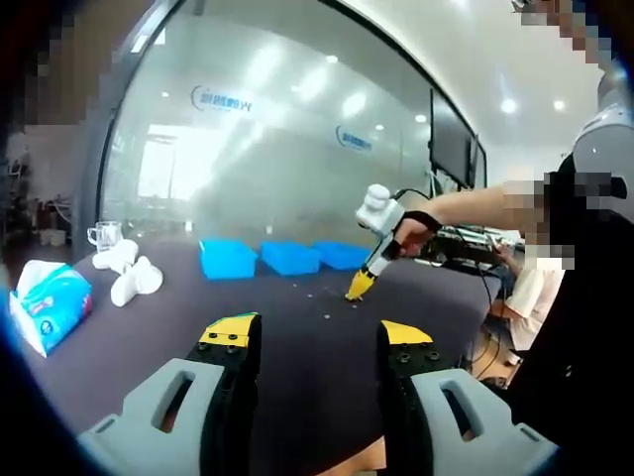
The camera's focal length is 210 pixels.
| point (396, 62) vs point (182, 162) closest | Point (182, 162) |
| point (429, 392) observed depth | 1.8 in |
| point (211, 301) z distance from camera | 12.3 in |
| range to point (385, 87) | 40.9 in |
